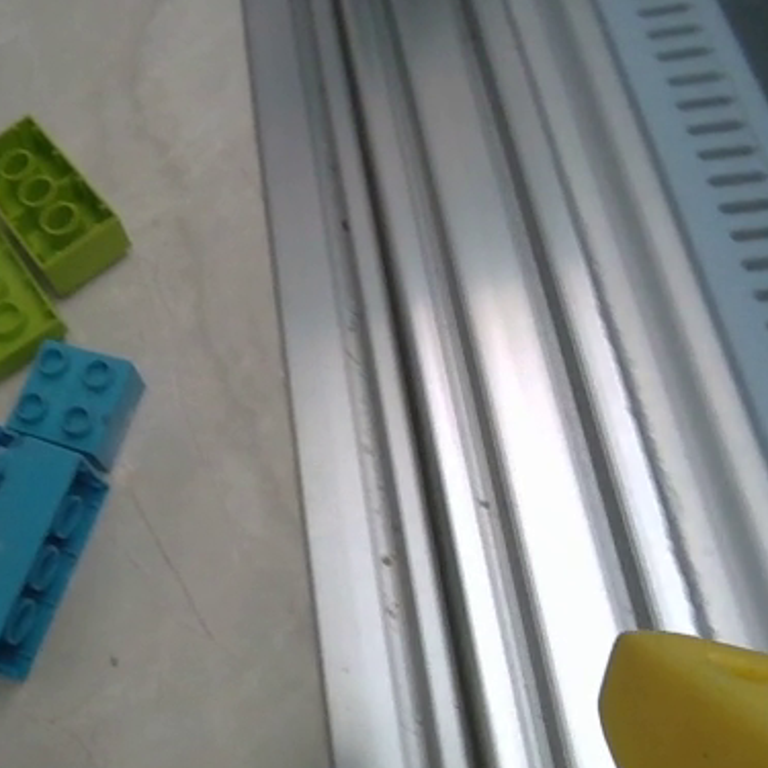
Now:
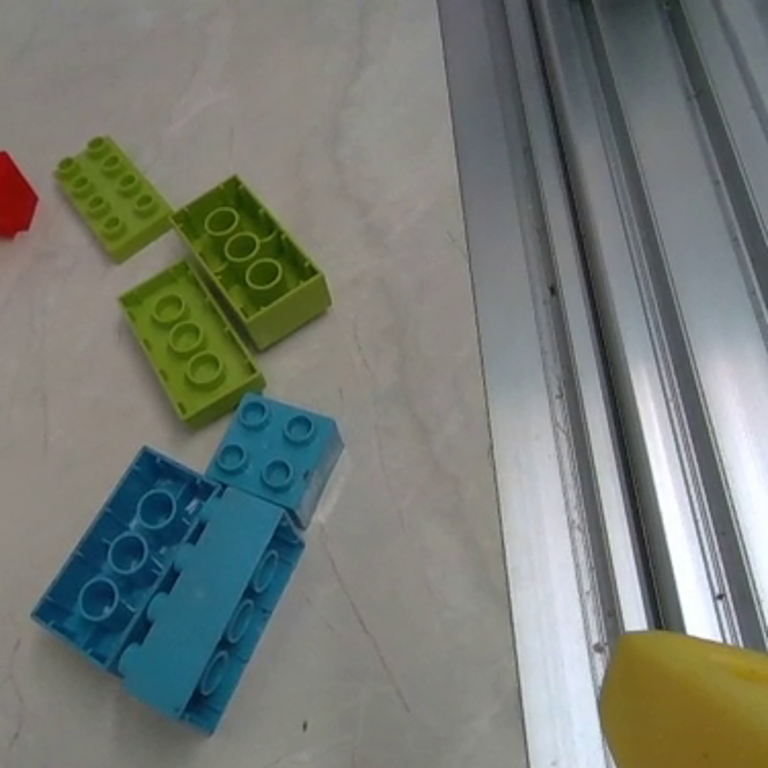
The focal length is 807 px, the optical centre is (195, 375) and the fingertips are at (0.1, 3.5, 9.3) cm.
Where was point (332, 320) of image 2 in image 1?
[132, 262]
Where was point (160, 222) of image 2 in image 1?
out of view
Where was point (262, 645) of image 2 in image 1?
[71, 589]
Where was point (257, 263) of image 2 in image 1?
[52, 207]
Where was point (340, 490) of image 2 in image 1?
[143, 431]
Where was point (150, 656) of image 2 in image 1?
out of view
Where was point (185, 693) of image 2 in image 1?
out of view
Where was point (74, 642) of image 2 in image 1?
out of view
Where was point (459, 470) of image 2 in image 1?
[256, 403]
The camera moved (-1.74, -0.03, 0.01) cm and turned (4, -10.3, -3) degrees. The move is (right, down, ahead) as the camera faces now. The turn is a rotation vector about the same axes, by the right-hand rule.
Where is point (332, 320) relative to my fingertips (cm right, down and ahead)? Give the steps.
Same point in image 1: (132, 262)
Lens distortion: small
Corrected for the turn = (132, 262) rotated by (-4, 10.3, 3) degrees = (282, 320)
Disparity in x = 282 - 332 = -50 px
Pixels from centre = 282 - 195 = 87 px
Depth = (focal length * move right - pixels from centre * move ahead) / disparity = (807 * (-1.74) - 87 * 0.01) / (-50) = (-1404.18 - 0.87) / (-50) = -1405.05 / (-50) = 28.1 cm
Right of the camera = (x - centre x) * depth / focal length = (332 - 195) * 28.1 / 807 = 4.8 cm
Down from the camera = (y - centre y) * depth / focal length = (320 - 375) * 28.1 / 807 = -1.9 cm
Offset = (right, down, depth) - fingertips = (4.8, -1.9, 28.1) - (0.1, 3.5, 9.3) = (4.7, -5.4, 18.8) cm
Would closing now pinch that exact spot? no
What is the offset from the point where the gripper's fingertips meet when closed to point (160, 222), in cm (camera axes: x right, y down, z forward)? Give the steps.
Same point in image 1: out of view, so can't triangulate
Depth by eye ≈ 33.1 cm
Right of the camera = (x - centre x) * depth / focal length = (160 - 195) * 33.1 / 807 = -1.4 cm
Down from the camera = (y - centre y) * depth / focal length = (222 - 375) * 33.1 / 807 = -6.3 cm
Offset = (right, down, depth) - fingertips = (-1.4, -6.3, 33.1) - (0.1, 3.5, 9.3) = (-1.5, -9.8, 23.8) cm
Would closing now pinch that exact spot? no
